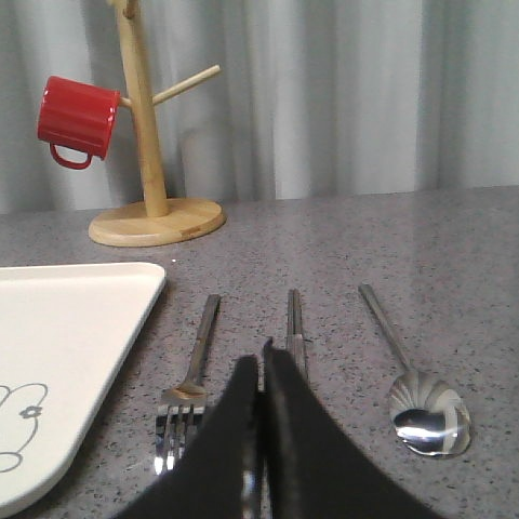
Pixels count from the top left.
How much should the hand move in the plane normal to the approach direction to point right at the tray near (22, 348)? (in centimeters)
Left 15.8 centimeters / down 11.6 centimeters.
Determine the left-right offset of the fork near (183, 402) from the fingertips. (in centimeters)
Left 3.9 centimeters.
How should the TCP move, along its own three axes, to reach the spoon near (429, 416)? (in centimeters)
Right 7.9 centimeters / down 9.3 centimeters / forward 11.2 centimeters.
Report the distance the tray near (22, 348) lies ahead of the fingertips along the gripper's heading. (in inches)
About 8.2 inches.
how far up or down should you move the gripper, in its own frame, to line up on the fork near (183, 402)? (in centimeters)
Down 9.1 centimeters.
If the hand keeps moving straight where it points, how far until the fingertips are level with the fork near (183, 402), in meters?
About 0.119 meters.
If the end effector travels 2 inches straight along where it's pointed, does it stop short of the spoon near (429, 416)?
Yes.
